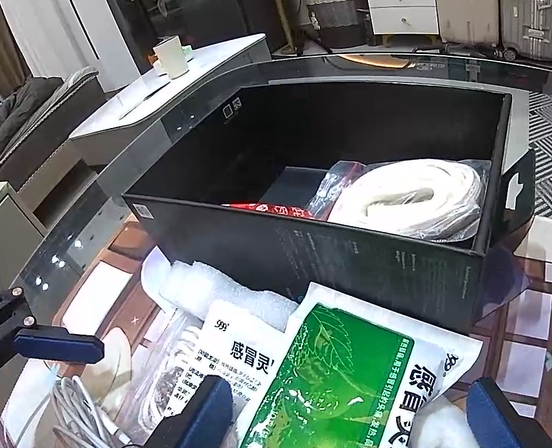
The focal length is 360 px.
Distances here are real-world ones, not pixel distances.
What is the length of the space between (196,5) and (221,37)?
0.302 meters

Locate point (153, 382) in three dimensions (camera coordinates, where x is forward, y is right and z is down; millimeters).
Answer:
(169, -67, 78)

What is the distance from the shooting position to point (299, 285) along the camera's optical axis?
15.5cm

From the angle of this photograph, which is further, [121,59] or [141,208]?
[121,59]

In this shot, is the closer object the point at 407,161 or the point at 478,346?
the point at 478,346

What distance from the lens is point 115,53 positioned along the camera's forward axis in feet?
8.938

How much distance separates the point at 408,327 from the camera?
0.400ft

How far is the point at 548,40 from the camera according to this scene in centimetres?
112.7

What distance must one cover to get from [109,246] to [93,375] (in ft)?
0.414

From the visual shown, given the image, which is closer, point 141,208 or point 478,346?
point 478,346

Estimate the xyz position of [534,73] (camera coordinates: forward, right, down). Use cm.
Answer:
(33.3, 29.8, -20.6)

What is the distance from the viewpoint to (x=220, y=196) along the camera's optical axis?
0.798 ft

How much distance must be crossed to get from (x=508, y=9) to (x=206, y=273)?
5.771ft

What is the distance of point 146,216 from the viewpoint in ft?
0.609

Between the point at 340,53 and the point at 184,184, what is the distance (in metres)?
1.877

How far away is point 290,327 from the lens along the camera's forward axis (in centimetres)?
12.7

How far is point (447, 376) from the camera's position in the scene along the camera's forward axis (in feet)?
0.347
